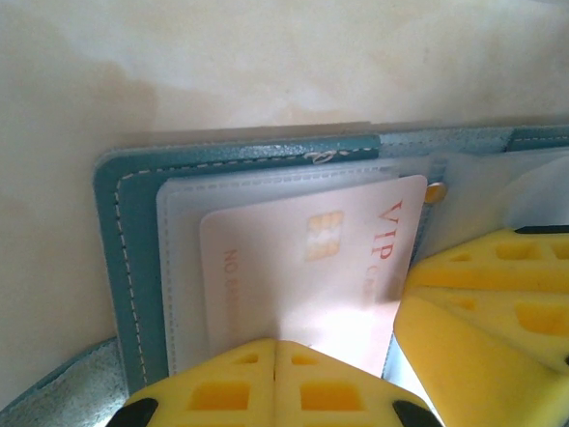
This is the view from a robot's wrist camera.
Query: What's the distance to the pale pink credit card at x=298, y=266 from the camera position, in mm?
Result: Around 82 millimeters
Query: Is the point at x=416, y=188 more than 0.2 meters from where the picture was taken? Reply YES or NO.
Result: NO
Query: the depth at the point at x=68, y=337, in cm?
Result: Around 7.4 centimeters
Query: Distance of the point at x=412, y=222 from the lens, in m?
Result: Around 0.094 meters
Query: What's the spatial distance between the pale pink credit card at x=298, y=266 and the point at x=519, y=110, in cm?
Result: Around 7.4 centimeters
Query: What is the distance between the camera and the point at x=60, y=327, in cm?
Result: Around 7.3 centimeters
